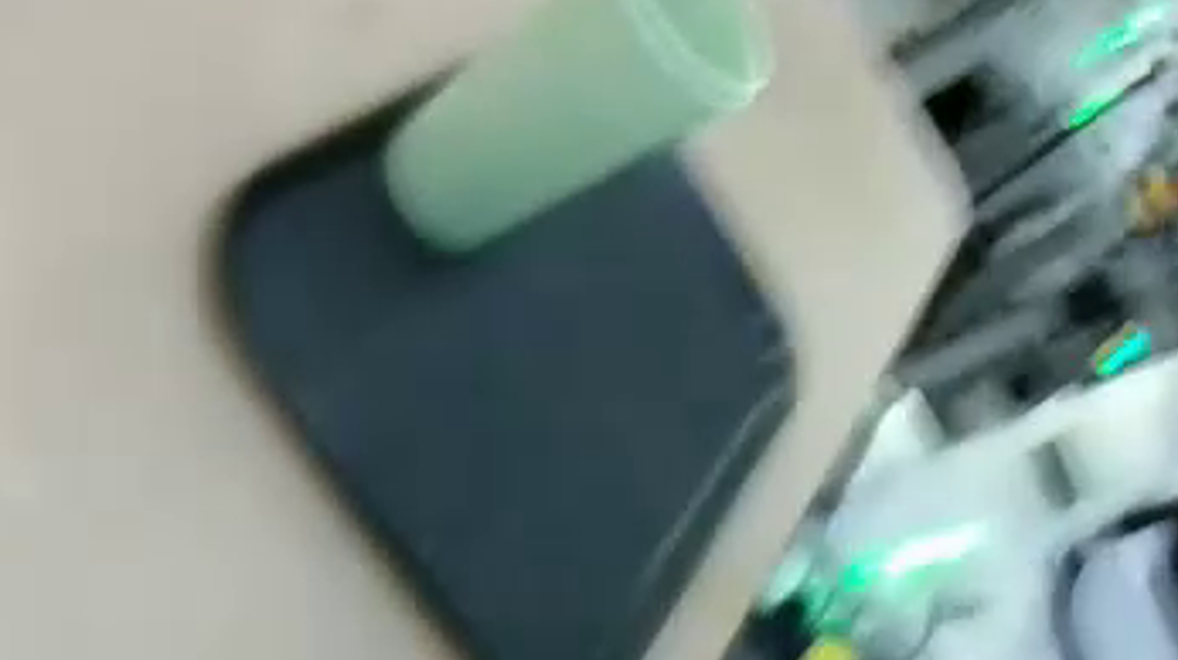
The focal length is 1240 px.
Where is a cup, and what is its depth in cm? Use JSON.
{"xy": [648, 42], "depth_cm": 44.2}
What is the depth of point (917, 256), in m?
0.97
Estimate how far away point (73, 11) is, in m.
0.43
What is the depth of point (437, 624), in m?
0.47
